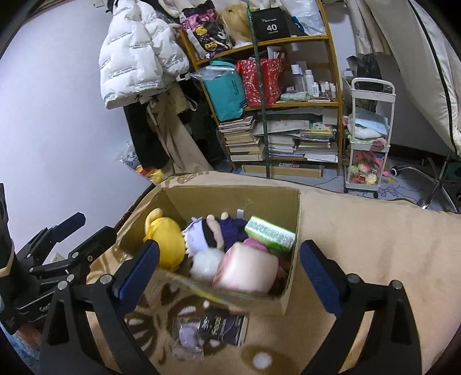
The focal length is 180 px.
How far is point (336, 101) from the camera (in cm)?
64.1
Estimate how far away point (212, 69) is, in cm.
71.6
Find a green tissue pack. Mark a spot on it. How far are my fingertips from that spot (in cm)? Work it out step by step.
Where the fingertips would meet: pixel (231, 240), depth ~ 12.9 cm
Green tissue pack: pixel (269, 232), depth ~ 23.7 cm
Forward = object depth - fingertip depth = 23.7 - 12.9 = 10.8 cm
Right of the fingertips ~ 5.4 cm
Down from the fingertips ~ 2.0 cm
Straight-line distance = sqrt(forward**2 + right**2 + down**2) = sqrt(10.8**2 + 5.4**2 + 2.0**2) = 12.2 cm
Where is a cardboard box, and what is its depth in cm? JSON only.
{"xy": [230, 198], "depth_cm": 27.4}
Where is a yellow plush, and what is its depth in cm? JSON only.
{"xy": [167, 239], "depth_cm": 26.9}
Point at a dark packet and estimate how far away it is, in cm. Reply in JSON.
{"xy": [225, 326], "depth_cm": 18.8}
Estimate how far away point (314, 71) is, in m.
0.733
